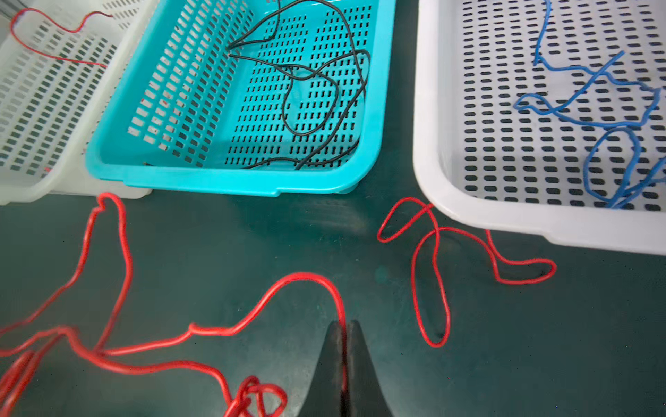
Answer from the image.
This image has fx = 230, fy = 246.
point (x=602, y=314) camera distance = 17.1 cm
point (x=463, y=295) camera distance = 19.6 cm
point (x=208, y=280) camera distance = 25.7 cm
point (x=299, y=131) camera distance = 28.8 cm
point (x=220, y=48) camera distance = 31.4 cm
